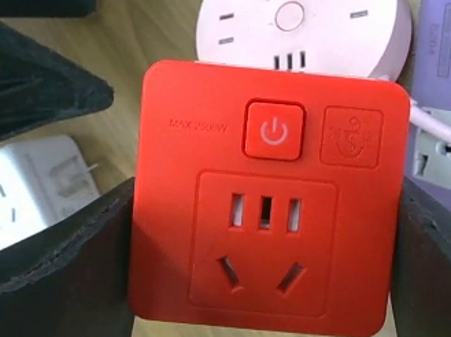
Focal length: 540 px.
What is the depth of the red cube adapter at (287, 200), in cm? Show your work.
Actual span ≈ 5.7 cm
Edges: (136, 187), (396, 211)
Span in the image = √((396 - 136)² + (211 - 187)²) = 261 px
Depth = focal length × actual span / span in the image = 540 × 5.7 / 261 = 11.8 cm
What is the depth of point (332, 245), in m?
0.118
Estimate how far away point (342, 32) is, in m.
0.236
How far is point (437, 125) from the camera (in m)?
0.222
